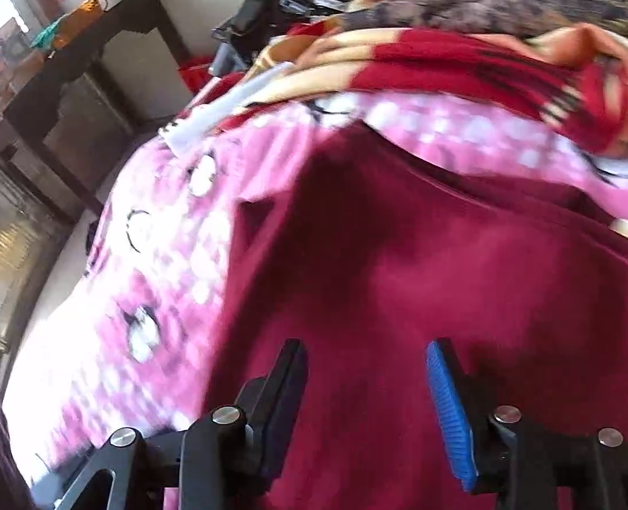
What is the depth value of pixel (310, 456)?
about 14.0 centimetres
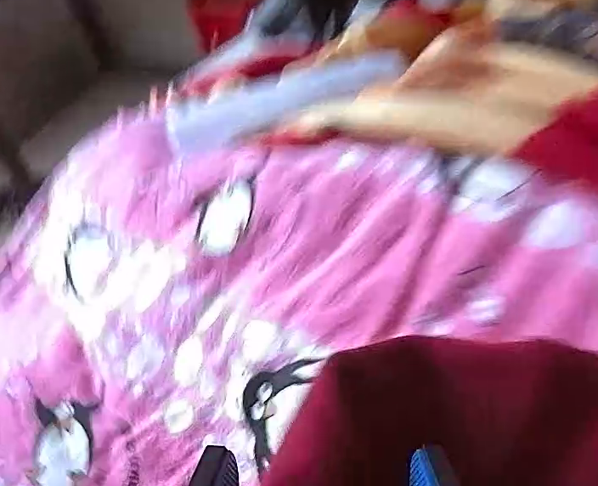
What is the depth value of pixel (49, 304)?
about 29.5 centimetres
